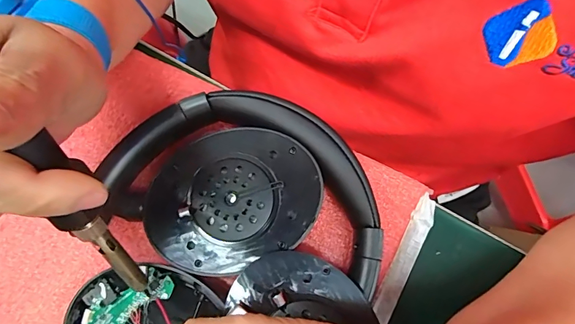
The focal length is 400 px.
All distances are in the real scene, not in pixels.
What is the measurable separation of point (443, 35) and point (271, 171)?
103 mm

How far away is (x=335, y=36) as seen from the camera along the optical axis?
22.5cm

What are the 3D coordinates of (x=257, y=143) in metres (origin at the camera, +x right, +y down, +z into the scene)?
(-0.015, -0.010, 0.211)

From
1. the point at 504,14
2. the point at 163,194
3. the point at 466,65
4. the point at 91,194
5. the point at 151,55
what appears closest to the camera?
the point at 91,194

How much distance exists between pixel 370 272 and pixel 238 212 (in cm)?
7.1

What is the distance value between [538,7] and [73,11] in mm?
201

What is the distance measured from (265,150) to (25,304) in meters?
0.16

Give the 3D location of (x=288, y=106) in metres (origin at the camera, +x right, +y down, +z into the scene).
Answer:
(0.000, -0.030, 0.220)

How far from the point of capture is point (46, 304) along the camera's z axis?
0.730 feet

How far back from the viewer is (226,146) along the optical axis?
211 mm

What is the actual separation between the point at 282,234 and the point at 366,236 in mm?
43

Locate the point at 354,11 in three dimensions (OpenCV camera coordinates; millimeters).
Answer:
(34, -76, 204)

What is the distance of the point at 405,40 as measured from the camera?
197mm

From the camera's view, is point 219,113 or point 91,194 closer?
point 91,194

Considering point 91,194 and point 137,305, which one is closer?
point 91,194

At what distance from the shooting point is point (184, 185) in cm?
20.9

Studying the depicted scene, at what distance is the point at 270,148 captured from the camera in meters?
0.21

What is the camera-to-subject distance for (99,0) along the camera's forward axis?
0.21 m

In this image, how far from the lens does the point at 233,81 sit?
0.40 meters

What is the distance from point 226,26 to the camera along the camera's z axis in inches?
14.01

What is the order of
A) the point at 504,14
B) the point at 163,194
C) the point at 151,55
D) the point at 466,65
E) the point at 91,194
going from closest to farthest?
the point at 91,194 → the point at 504,14 → the point at 466,65 → the point at 163,194 → the point at 151,55

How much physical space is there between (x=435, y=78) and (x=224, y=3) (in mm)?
163
